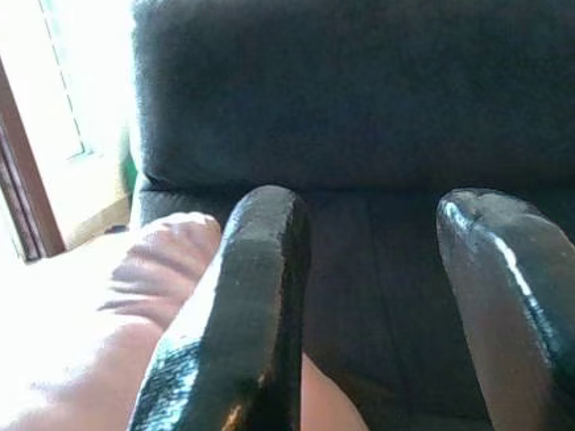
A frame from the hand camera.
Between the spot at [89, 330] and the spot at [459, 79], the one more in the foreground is the spot at [89, 330].
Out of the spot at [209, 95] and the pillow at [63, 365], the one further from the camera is the spot at [209, 95].
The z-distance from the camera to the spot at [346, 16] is 42.2cm.
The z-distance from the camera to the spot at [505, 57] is 38.2cm.
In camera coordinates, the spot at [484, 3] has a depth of 38.6cm.
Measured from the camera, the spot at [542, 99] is 37.8cm away.
